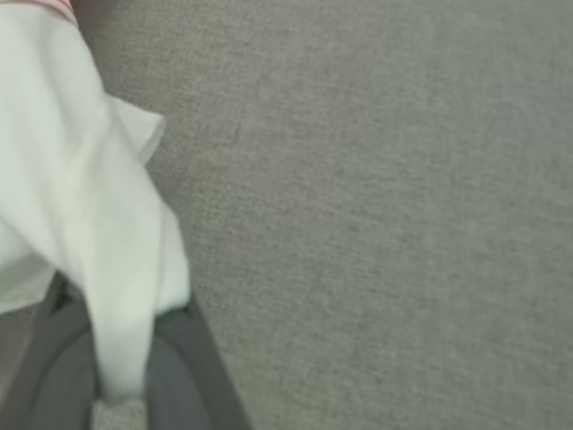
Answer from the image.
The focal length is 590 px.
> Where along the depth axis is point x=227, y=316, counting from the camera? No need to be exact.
~18 centimetres
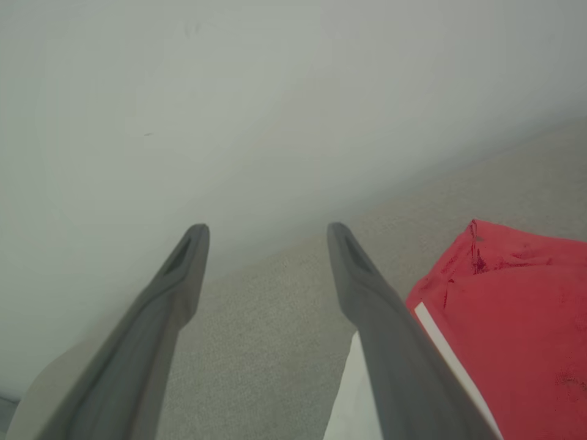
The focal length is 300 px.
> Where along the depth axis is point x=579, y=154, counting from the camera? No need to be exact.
~38 centimetres
